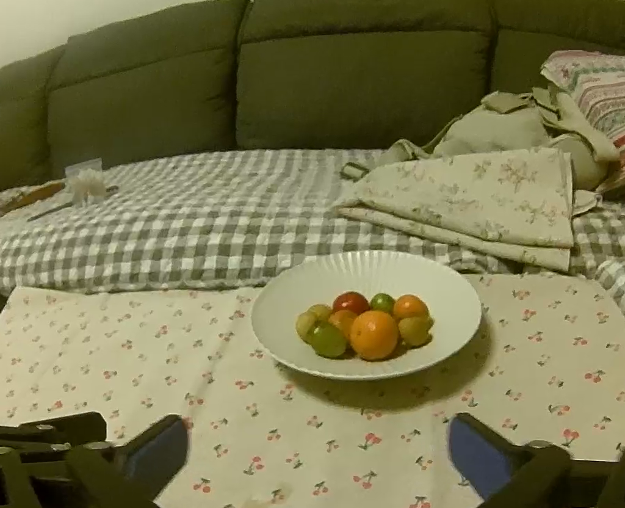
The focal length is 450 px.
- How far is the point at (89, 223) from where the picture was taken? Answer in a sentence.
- The depth is 624 millimetres.
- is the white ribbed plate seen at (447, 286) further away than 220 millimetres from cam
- yes
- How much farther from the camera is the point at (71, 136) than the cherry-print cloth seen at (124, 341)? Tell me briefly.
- 625 millimetres.
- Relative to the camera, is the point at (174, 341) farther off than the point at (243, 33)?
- no
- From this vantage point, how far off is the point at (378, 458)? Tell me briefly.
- Around 294 millimetres.
